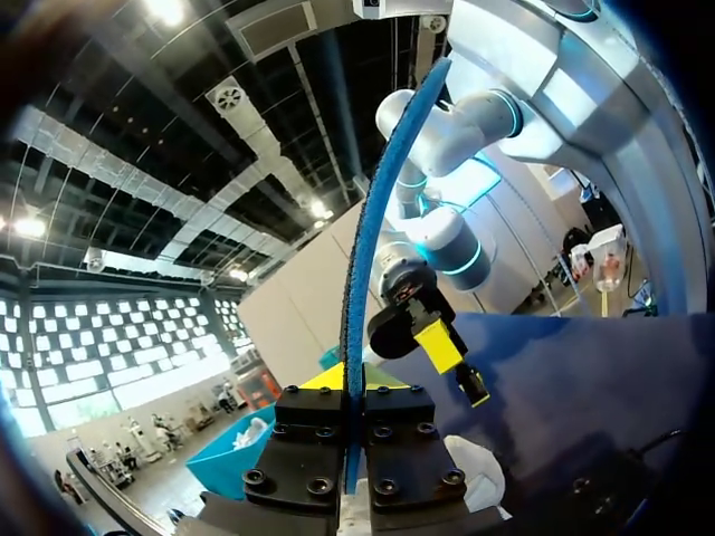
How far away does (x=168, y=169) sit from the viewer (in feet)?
11.557

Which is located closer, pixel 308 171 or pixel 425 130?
pixel 425 130

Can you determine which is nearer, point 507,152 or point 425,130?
point 425,130

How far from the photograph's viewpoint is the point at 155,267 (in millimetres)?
4864

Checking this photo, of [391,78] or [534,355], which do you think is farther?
[391,78]

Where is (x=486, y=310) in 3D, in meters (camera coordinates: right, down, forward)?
(1.283, 0.365, 2.041)

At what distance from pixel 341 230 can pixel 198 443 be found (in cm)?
593.2

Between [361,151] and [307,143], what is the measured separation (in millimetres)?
1510

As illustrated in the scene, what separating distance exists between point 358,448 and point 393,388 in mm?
35

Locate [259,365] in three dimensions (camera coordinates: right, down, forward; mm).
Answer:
(-1773, 1709, 3900)

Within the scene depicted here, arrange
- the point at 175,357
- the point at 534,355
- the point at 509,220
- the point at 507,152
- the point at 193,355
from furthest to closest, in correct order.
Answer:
the point at 193,355 > the point at 175,357 > the point at 509,220 > the point at 507,152 > the point at 534,355

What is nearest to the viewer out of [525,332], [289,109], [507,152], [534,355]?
[534,355]

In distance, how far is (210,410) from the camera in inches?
204.74

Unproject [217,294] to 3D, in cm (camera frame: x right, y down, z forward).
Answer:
(-465.2, 69.4, 698.8)

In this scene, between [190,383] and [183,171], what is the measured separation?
577.3cm

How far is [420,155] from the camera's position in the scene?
362 mm

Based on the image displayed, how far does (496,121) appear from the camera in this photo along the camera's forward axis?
34.2 cm

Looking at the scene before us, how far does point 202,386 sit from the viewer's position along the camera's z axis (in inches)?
218.26

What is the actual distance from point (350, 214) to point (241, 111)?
3.355 m

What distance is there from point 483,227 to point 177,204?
5.693 metres

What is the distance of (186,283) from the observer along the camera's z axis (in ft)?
21.381

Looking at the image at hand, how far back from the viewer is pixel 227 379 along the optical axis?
6.227 m

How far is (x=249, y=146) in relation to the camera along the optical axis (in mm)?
4099
